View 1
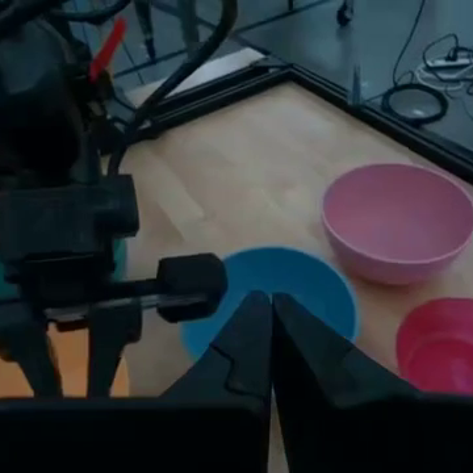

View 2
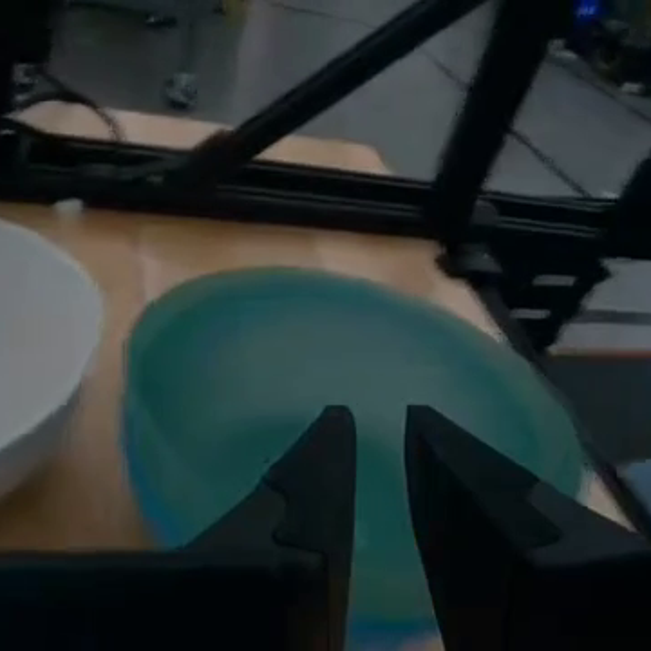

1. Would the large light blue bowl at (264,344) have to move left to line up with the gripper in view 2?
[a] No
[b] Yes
[a] No
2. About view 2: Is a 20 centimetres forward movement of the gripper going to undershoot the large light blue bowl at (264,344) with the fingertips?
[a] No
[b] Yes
[a] No
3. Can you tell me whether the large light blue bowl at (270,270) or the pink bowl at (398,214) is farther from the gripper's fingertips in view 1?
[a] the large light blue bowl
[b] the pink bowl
[b] the pink bowl
